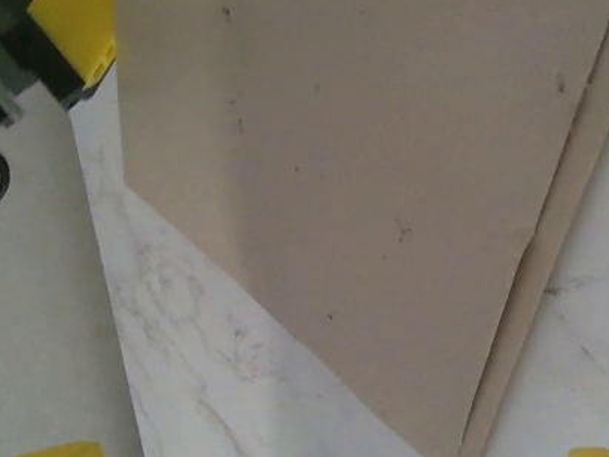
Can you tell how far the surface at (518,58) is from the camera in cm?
~12.9 centimetres.
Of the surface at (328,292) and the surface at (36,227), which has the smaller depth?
The surface at (328,292).
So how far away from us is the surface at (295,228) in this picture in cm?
~22.8 centimetres.
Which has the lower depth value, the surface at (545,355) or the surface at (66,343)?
The surface at (545,355).
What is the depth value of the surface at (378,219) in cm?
~18.4 centimetres.
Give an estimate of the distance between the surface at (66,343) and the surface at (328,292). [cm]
~42.9 centimetres.
